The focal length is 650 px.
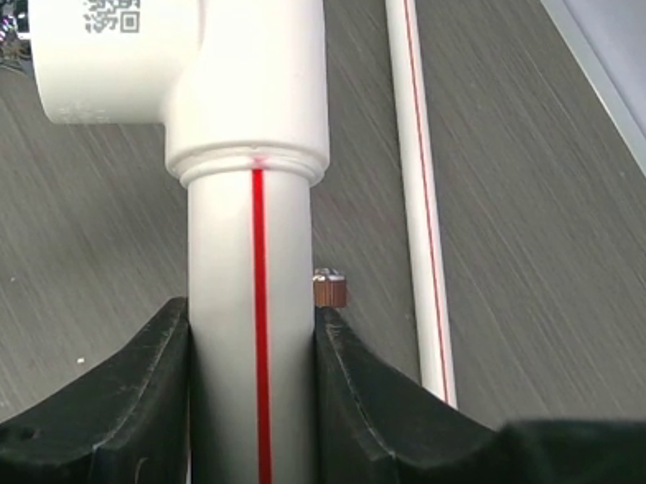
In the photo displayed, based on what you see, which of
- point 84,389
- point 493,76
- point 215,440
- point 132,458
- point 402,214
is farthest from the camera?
point 493,76

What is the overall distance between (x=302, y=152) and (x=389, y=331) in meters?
0.420

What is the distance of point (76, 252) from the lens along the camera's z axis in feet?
1.590

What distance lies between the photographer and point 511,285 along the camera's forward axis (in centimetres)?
56.5

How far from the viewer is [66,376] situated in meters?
0.469

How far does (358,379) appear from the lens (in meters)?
0.097

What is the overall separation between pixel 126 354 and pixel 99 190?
0.422 m

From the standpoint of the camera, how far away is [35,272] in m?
0.475

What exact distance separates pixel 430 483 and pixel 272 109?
0.089 m

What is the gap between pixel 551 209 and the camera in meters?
0.587

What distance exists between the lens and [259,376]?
0.388ft

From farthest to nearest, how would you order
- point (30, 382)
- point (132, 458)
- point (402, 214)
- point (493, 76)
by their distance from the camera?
1. point (493, 76)
2. point (402, 214)
3. point (30, 382)
4. point (132, 458)

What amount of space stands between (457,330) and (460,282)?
40mm

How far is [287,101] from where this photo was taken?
126mm

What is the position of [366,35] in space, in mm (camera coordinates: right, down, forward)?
(38, -182, 573)

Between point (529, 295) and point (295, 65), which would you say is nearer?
point (295, 65)

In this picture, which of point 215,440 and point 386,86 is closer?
point 215,440

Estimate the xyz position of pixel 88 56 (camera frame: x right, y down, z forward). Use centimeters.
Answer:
(-4.4, -3.5, 11.7)

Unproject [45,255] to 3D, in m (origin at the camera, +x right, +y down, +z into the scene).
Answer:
(-0.213, 0.011, 0.479)

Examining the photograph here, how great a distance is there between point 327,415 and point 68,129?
1.540 feet

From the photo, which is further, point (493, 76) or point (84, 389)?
point (493, 76)

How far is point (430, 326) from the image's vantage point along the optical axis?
0.517m

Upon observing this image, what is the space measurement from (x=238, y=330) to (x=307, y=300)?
16mm
